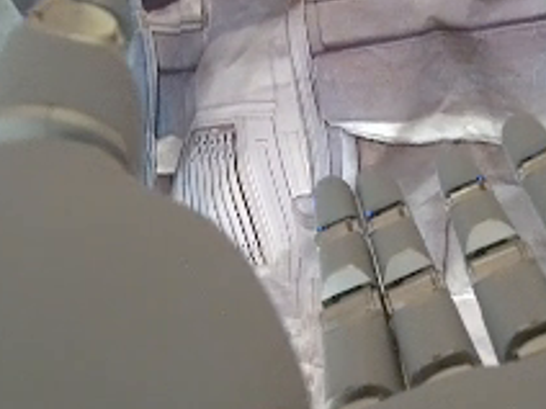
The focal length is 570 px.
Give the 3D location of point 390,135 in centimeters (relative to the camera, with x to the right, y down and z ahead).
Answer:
(14.0, -7.4, 65.8)

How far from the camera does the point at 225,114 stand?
29.67 inches

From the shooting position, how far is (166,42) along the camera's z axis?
0.94 m

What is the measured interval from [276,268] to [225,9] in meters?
0.32

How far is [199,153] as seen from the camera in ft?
2.58

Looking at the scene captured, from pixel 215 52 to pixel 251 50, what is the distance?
67mm

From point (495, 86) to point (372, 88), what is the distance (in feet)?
0.49

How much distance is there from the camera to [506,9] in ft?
1.82

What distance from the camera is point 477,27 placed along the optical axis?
586 millimetres

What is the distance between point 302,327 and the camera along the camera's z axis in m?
0.74

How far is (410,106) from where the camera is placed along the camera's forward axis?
0.63 metres

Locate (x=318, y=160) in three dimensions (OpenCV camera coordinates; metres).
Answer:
(0.061, -0.049, 0.714)

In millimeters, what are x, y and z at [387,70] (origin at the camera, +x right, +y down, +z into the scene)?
(135, -141, 652)

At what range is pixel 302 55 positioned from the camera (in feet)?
2.24

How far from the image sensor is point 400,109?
64.5cm
